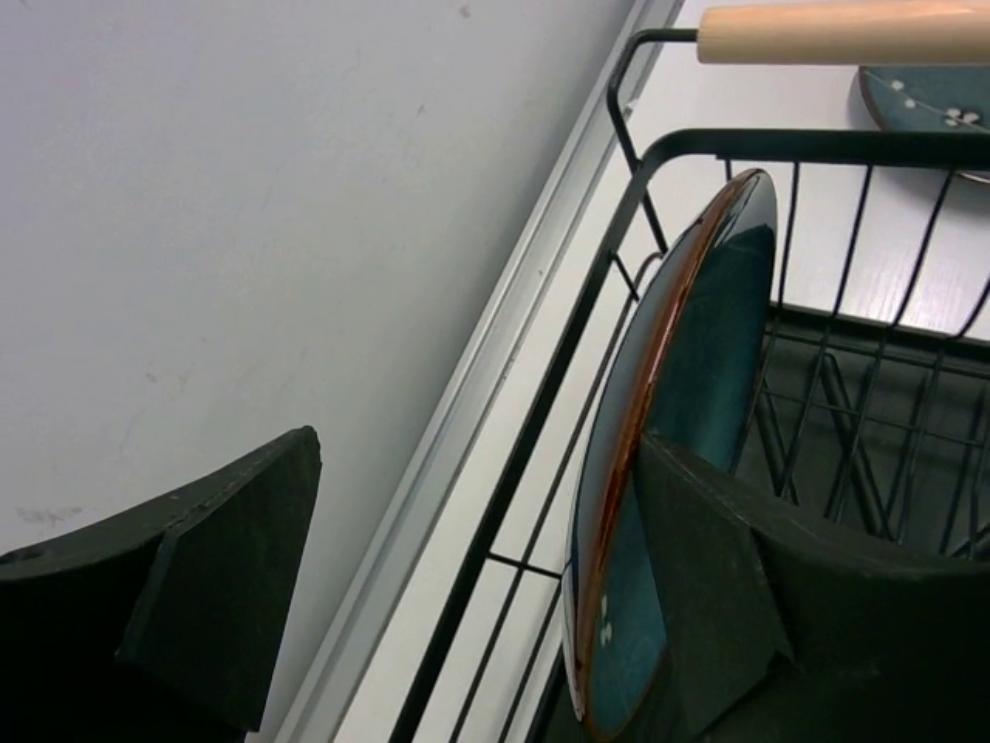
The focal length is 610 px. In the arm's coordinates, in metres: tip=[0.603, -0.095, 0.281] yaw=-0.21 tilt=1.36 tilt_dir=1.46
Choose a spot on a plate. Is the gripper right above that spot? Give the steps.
Plate: pixel (908, 99)
Where the gripper would land: (672, 576)
Gap right in the picture ≈ 0.198 m
Gap up in the picture ≈ 0.291 m
Picture right, in the arm's axes = (cos(yaw), sin(yaw)) = (cos(-0.21), sin(-0.21)) = (0.978, -0.208)
Picture up, in the arm's axes = (-sin(yaw), cos(yaw)) = (0.208, 0.978)
Move = gap right * picture right + gap up * picture up = 0.198 * (0.978, -0.208) + 0.291 * (0.208, 0.978) = (0.254, 0.243) m
New position = tip + move = (0.603, -0.095) + (0.254, 0.243) = (0.857, 0.148) m
Length of the move = sqrt(0.254^2 + 0.243^2) = 0.352 m
Lined up (within 0.02 m)? 0.352 >= 0.02, so no
